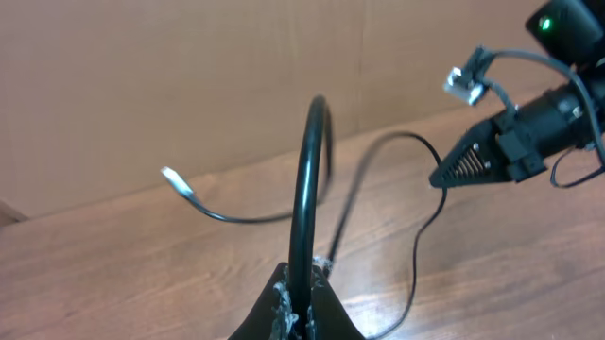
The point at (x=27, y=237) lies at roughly 69 cm from the camera.
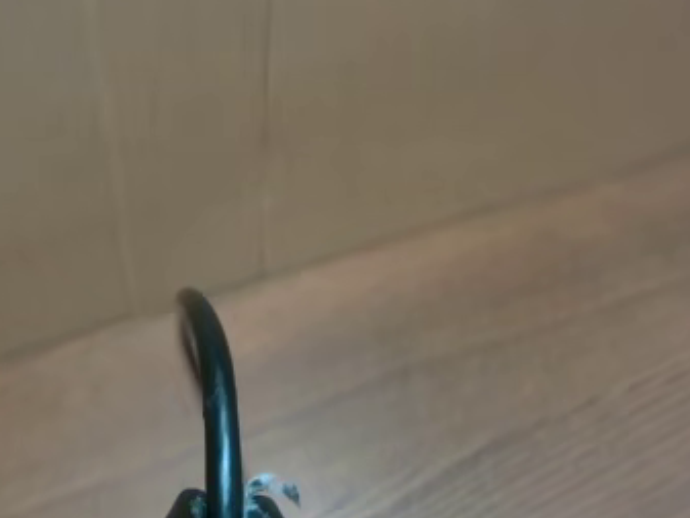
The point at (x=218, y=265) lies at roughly 68 cm from the camera.
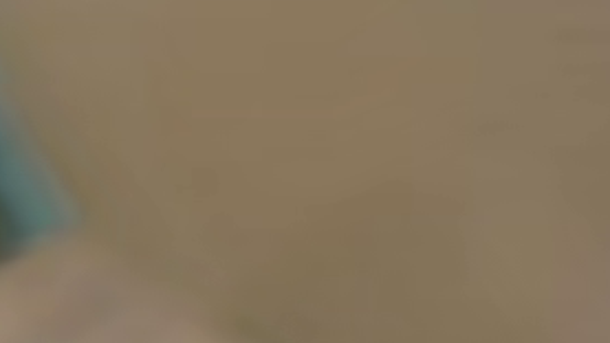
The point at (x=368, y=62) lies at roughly 24 cm from the camera.
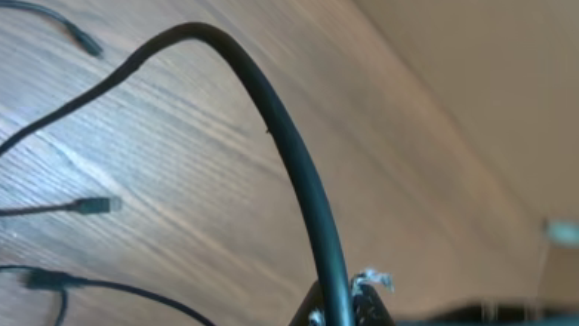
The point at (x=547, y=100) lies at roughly 65 cm from the camera.
